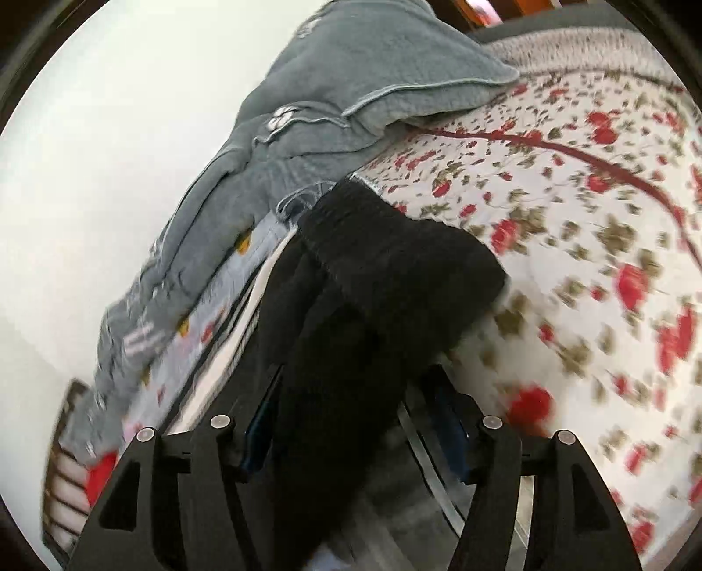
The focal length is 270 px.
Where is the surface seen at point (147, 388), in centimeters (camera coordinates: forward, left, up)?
(53.1, 55.2, -23.3)

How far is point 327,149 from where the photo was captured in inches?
14.10

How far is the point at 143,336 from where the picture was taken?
0.48m

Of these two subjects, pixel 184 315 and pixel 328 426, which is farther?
pixel 184 315

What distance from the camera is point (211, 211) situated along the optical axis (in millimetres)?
407

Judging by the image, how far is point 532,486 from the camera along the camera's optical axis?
0.06 metres

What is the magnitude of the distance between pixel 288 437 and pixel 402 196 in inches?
8.32

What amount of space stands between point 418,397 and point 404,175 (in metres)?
0.24

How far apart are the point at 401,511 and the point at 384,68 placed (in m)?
0.39

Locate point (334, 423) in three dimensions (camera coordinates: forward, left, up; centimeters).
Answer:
(9.4, 0.8, -4.6)

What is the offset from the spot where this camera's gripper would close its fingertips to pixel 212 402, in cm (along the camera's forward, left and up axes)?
(9.2, 13.9, -6.2)

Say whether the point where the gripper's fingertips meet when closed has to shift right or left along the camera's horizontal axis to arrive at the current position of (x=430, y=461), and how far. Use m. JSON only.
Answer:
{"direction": "right", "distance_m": 0.029}

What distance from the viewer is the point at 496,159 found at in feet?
0.53

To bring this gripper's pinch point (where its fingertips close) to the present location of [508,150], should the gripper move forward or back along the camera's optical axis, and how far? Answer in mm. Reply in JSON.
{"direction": "forward", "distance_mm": 29}

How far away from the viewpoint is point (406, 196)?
228mm

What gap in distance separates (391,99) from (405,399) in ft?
0.97

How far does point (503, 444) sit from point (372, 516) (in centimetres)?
7.1

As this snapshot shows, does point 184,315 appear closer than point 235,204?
No

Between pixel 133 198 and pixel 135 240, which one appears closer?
pixel 133 198

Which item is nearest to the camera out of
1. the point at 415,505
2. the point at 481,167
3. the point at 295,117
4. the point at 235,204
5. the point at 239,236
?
the point at 415,505

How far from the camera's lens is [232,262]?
0.47 metres

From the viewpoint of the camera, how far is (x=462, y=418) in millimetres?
75

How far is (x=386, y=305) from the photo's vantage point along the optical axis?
0.09m

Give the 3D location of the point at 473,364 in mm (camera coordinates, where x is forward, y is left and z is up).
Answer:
(103, -48, -27)

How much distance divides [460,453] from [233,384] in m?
0.19

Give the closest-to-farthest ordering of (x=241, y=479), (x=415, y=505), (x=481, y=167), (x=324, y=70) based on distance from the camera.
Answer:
1. (x=241, y=479)
2. (x=415, y=505)
3. (x=481, y=167)
4. (x=324, y=70)

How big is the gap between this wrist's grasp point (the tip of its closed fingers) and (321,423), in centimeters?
3.9
